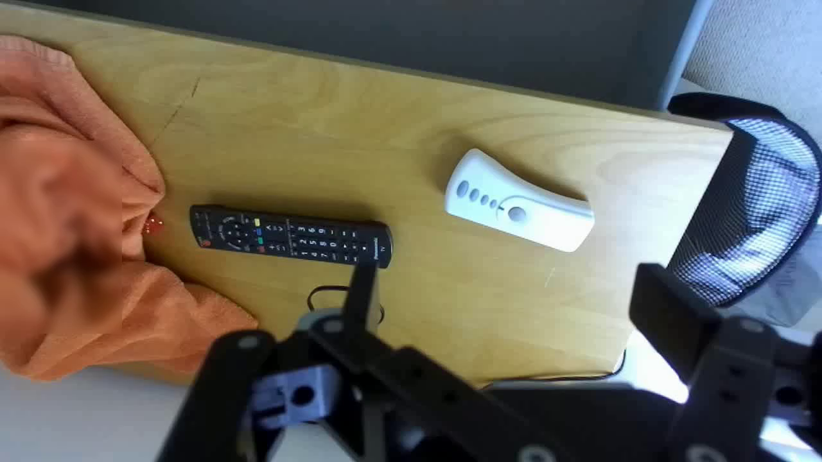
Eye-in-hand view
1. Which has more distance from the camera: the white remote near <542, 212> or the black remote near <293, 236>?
The black remote
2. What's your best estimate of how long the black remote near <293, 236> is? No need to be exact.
21 centimetres
